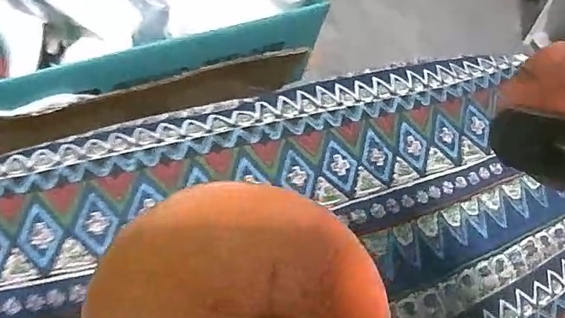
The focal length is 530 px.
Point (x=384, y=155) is 0.0 inches above the work surface.
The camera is 11.8 inches above the work surface.
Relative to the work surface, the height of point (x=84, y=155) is 0.0 inches.
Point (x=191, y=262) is 8.4 inches above the work surface.
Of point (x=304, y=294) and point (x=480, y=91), point (x=304, y=294) is higher.
